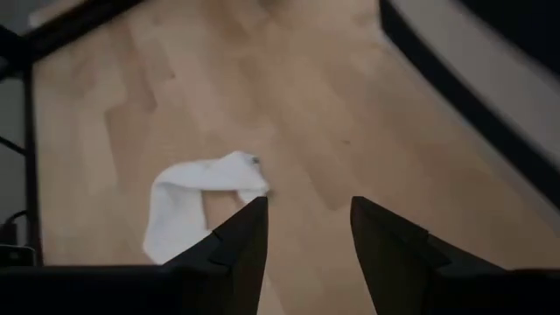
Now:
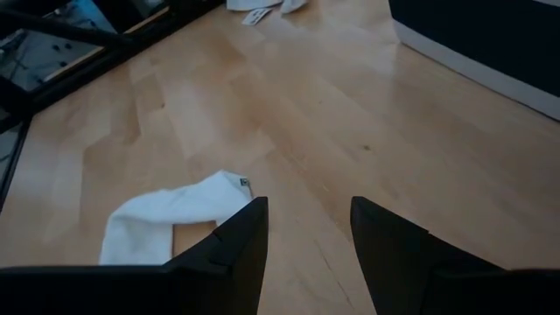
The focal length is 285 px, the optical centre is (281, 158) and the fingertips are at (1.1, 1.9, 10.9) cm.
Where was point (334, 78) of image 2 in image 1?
[327, 73]
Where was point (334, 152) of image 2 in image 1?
[323, 142]
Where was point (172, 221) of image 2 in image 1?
[201, 188]
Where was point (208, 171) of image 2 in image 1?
[224, 147]
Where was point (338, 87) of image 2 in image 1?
[329, 83]
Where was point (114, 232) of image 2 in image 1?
[158, 194]
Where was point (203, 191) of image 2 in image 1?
[223, 166]
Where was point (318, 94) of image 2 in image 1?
[313, 87]
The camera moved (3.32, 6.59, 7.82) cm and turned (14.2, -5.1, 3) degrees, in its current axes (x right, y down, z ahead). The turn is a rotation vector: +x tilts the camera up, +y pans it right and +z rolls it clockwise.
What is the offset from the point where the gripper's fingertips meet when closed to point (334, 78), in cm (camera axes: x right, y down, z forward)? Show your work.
In image 1: (327, 73)
Lens distortion: small
Without the rotation = (327, 73) rotated by (-14.2, 5.1, -3) degrees = (348, 142)
Disparity in y = 142 − 78 = 64 px
Pixels from centre = 142 − 158 = -16 px
Depth = (focal length × move down − pixels from centre × move ahead) / disparity = (285 × 6.59 − (-16) × 7.82) / 64 = (1878.15 − (-125.12)) / 64 = 2003.27 / 64 = 31.3 cm
Right of the camera = (x − centre x) × depth / focal length = (334 − 281) × 31.3 / 285 = 5.8 cm
Down from the camera = (y − centre y) × depth / focal length = (78 − 158) × 31.3 / 285 = -8.8 cm
From the fingertips = (right, down, depth) − fingertips = (5.8, -8.8, 31.3) − (1.1, 1.9, 10.9) = (4.7, -10.7, 20.4) cm
Would closing now pinch that exact spot? no
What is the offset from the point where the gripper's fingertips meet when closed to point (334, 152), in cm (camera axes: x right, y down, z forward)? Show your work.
In image 1: (323, 142)
Lens distortion: small
Without the rotation = (323, 142) rotated by (-14.2, 5.1, -3) degrees = (351, 211)
Disparity in y = 211 − 152 = 59 px
Pixels from centre = 211 − 158 = 53 px
Depth = (focal length × move down − pixels from centre × move ahead) / disparity = (285 × 6.59 − 53 × 7.82) / 59 = (1878.15 − 414.46) / 59 = 1463.69 / 59 = 24.8 cm
Right of the camera = (x − centre x) × depth / focal length = (334 − 281) × 24.8 / 285 = 4.6 cm
Down from the camera = (y − centre y) × depth / focal length = (152 − 158) × 24.8 / 285 = -0.5 cm
From the fingertips = (right, down, depth) − fingertips = (4.6, -0.5, 24.8) − (1.1, 1.9, 10.9) = (3.5, -2.4, 13.9) cm
Would closing now pinch that exact spot? no
